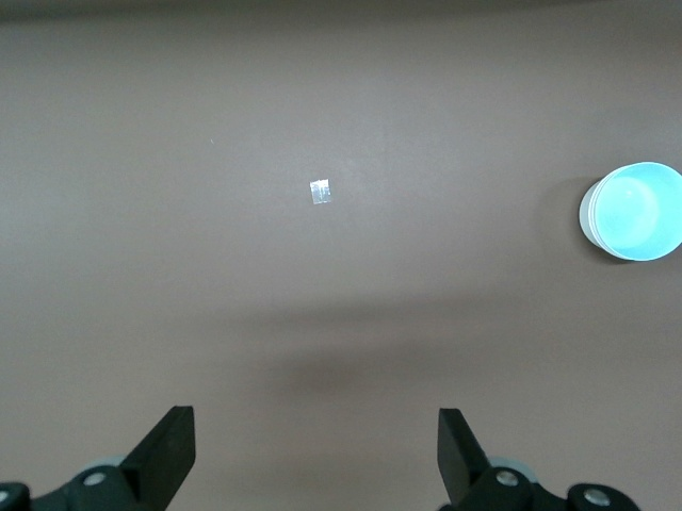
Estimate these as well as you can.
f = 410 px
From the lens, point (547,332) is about 22.2 inches away.
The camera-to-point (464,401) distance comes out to 22.6 inches.
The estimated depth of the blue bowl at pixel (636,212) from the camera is 21.3 inches.
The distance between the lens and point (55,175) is 22.1 inches.
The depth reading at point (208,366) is 22.7 inches.
